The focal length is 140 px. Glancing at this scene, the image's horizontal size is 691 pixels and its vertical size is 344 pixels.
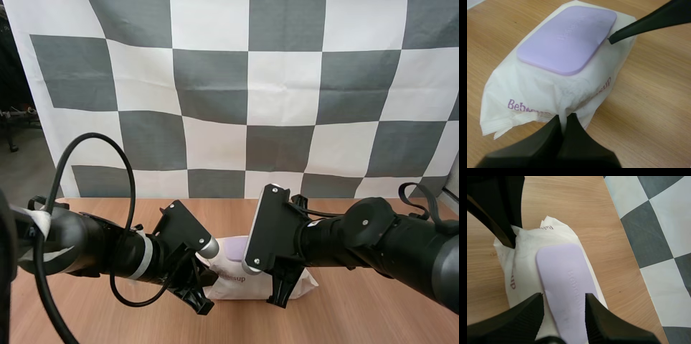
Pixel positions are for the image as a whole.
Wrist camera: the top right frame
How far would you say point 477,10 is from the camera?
0.293 m

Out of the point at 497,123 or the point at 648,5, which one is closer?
the point at 497,123

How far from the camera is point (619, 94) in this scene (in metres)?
0.207

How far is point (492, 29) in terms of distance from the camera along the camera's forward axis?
27.3 centimetres

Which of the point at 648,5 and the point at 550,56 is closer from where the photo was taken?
the point at 550,56

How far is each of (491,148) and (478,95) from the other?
8.4 cm

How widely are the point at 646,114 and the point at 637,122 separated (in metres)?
0.020

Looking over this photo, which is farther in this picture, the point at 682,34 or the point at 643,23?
the point at 682,34

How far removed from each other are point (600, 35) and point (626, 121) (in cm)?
11.9

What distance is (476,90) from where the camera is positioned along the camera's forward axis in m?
0.206

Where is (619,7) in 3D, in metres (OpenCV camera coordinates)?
(0.087, -0.175, 0.311)

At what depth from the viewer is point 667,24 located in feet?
0.306

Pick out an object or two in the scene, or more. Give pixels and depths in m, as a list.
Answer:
- lilac lid (566, 36): 0.147 m

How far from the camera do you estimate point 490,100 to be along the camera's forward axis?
150 millimetres

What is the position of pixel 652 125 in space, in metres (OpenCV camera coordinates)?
(0.097, 0.057, 0.185)

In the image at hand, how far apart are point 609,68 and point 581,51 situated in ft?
0.116

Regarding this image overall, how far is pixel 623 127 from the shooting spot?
0.184 metres

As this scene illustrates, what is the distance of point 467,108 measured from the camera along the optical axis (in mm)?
192
